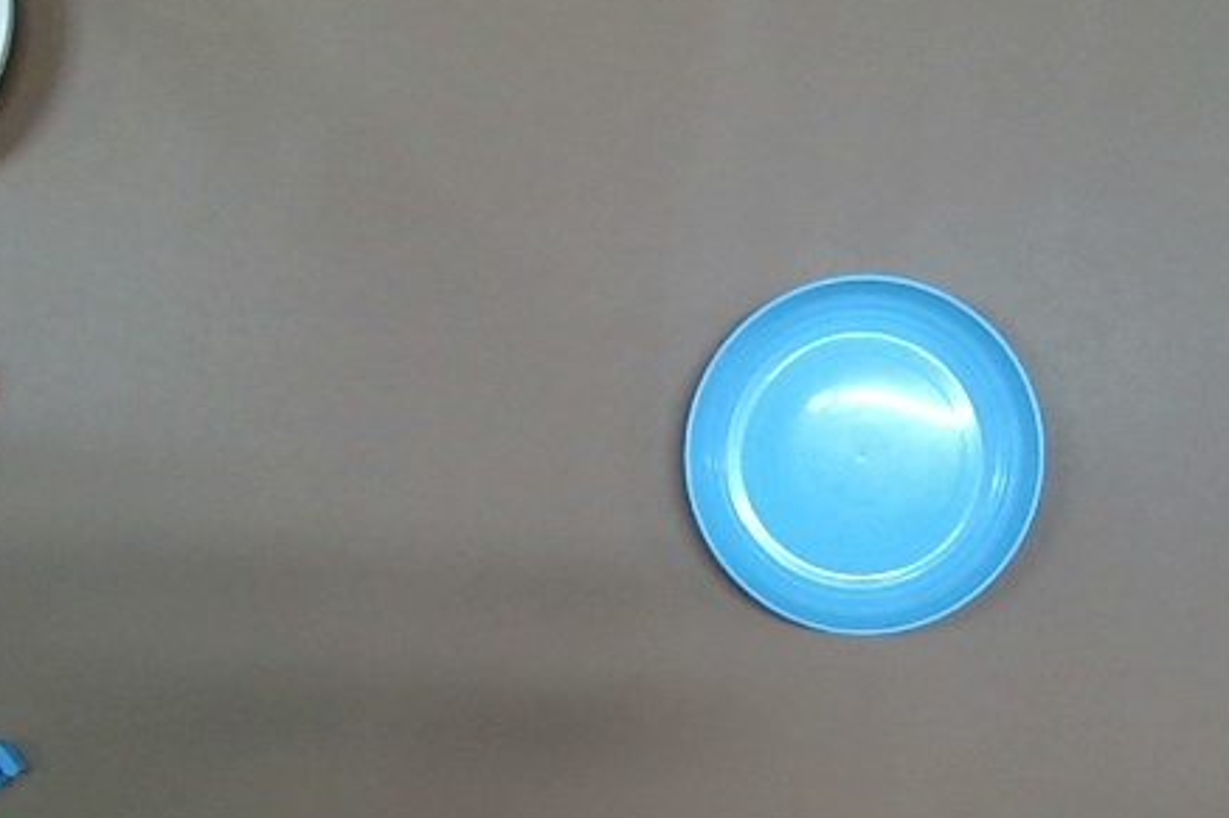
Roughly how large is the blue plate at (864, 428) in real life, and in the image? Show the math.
Real span ≈ 19.6 cm
Edges: (866, 276), (866, 633)
Span in the image = 633 - 276 = 357 px
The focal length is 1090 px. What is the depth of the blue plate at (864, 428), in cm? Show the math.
Distance = focal length · real span / span in the image = 1090 · 19.6 / 357 = 59.8 cm
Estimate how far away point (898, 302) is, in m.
0.598
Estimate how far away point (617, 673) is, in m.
0.631
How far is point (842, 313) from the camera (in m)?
0.602
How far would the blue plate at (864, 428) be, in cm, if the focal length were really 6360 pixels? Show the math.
Distance = focal length · real span / span in the image = 6360 · 19.6 / 357 = 349.2 cm
